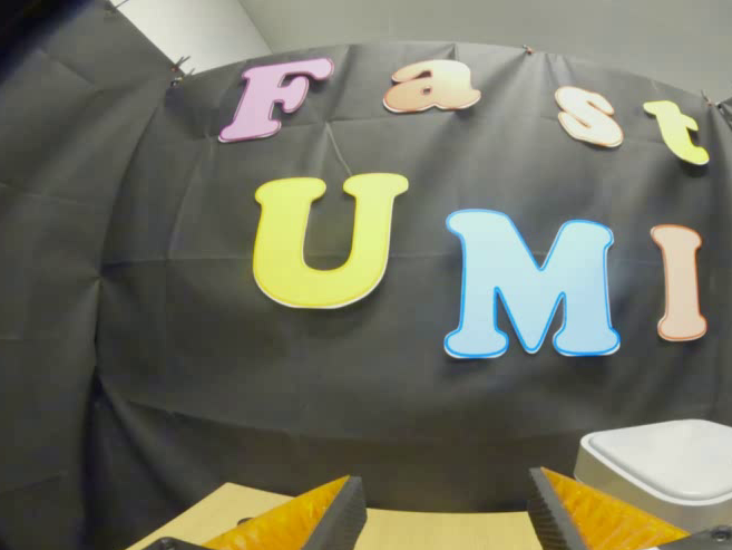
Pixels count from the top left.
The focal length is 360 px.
Between pixel (484, 411) and pixel (652, 301), how far is it?
1: 47 cm
2: 32 cm
1
I want to know how far pixel (504, 228) is from the camera.
1: 323 cm
2: 148 cm
3: 68 cm
3
Estimate the distance between the camera and pixel (484, 411).
1: 30 cm
2: 61 cm
3: 15 cm
2
Length of the straight line joining pixel (369, 321) and pixel (504, 228)?
1: 16 cm
2: 159 cm
3: 74 cm
4: 35 cm
4
